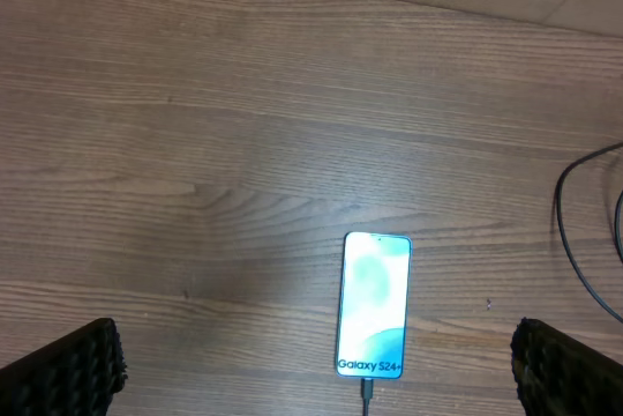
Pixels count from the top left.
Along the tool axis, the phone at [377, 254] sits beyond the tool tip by 285 mm.
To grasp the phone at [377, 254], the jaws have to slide right.
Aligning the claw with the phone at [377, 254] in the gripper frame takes 78 mm to the right and 159 mm down.
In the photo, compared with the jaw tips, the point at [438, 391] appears lower.
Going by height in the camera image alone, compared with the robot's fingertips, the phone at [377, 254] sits higher.
